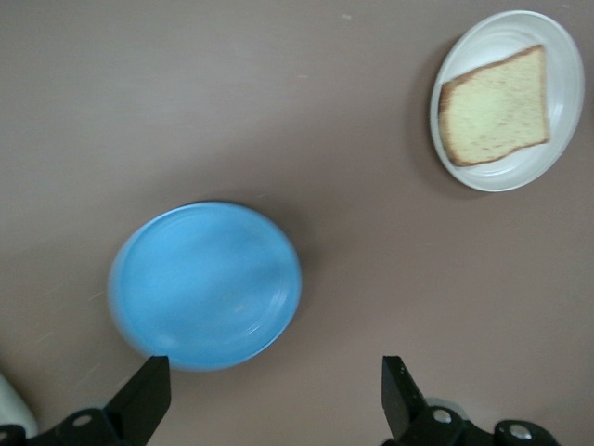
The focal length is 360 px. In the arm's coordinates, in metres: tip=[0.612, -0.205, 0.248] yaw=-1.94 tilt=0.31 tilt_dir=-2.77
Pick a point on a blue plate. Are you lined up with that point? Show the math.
Blue plate: at (205, 281)
Spot straight below the gripper: (242, 218)
Offset right in the image ~ -0.047 m
Offset up in the image ~ -0.073 m
Image right, in the arm's axes = (cos(yaw), sin(yaw)) = (cos(-1.94), sin(-1.94)) = (-0.361, -0.933)
Image up, in the arm's axes = (-sin(yaw), cos(yaw)) = (0.933, -0.361)
Move = offset right * image right + offset up * image up = -0.047 * (-0.361, -0.933) + (-0.073) * (0.933, -0.361) = (-0.051, 0.070) m
Target = tip + move = (0.612, -0.205) + (-0.051, 0.070) = (0.561, -0.135) m
Length of the move = sqrt((-0.051)**2 + 0.070**2) = 0.087 m
Lined up (within 0.02 m)? 0.087 >= 0.02, so no
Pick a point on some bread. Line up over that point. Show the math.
Bread: at (494, 115)
Spot straight below the gripper: (242, 218)
Offset right in the image ~ 0.302 m
Offset up in the image ~ 0.100 m
Image right, in the arm's axes = (cos(yaw), sin(yaw)) = (cos(-1.94), sin(-1.94)) = (-0.361, -0.933)
Image up, in the arm's axes = (-sin(yaw), cos(yaw)) = (0.933, -0.361)
Move = offset right * image right + offset up * image up = 0.302 * (-0.361, -0.933) + 0.100 * (0.933, -0.361) = (-0.016, -0.318) m
Target = tip + move = (0.612, -0.205) + (-0.016, -0.318) = (0.596, -0.523) m
Length of the move = sqrt((-0.016)**2 + (-0.318)**2) = 0.318 m
Lined up already (within 0.02 m)? 0.318 >= 0.02, so no
